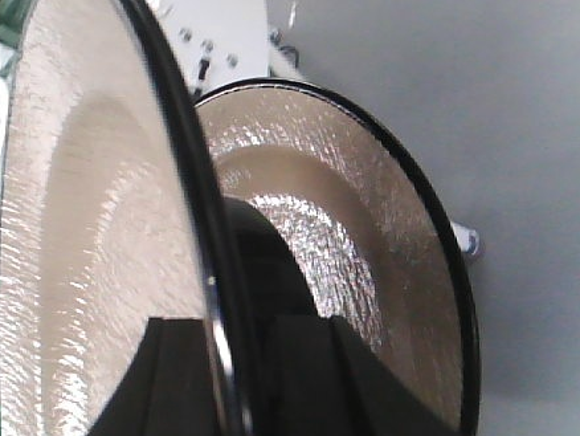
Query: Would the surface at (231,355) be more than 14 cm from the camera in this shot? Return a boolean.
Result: False
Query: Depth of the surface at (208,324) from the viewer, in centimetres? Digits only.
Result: 9.4
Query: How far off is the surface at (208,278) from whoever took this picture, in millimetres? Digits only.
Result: 96
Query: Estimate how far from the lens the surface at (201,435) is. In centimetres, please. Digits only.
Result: 8.3
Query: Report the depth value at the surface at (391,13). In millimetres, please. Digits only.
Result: 1656
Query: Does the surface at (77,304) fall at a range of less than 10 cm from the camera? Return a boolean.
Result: False
